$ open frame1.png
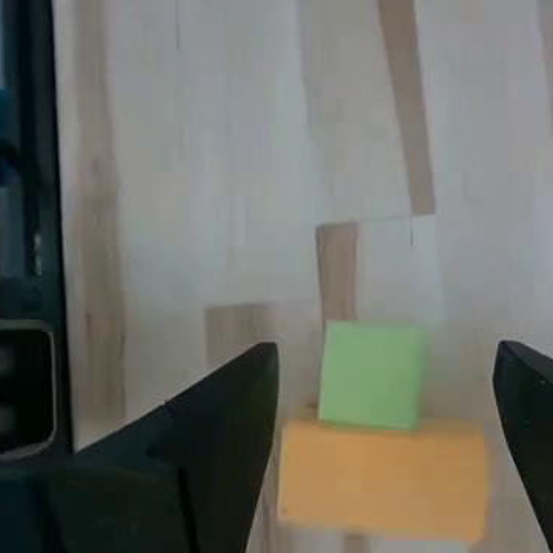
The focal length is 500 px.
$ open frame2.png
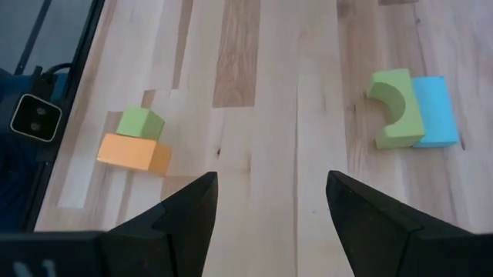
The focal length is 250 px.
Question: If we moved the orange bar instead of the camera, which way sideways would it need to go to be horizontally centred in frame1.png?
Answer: Left

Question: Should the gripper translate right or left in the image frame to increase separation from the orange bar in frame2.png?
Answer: Right

